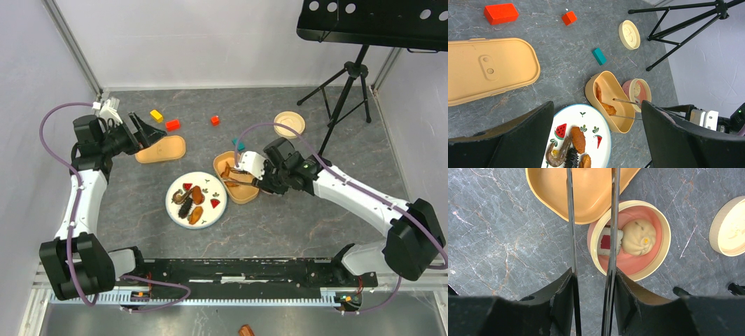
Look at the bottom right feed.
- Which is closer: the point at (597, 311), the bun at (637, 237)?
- the bun at (637, 237)
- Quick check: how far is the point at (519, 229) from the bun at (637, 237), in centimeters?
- 16.8 centimeters
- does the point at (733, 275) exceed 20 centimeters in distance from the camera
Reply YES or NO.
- YES
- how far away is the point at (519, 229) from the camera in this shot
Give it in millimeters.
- 212 millimeters
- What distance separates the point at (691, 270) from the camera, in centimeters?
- 32.3 centimeters
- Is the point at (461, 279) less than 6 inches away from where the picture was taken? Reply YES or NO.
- NO
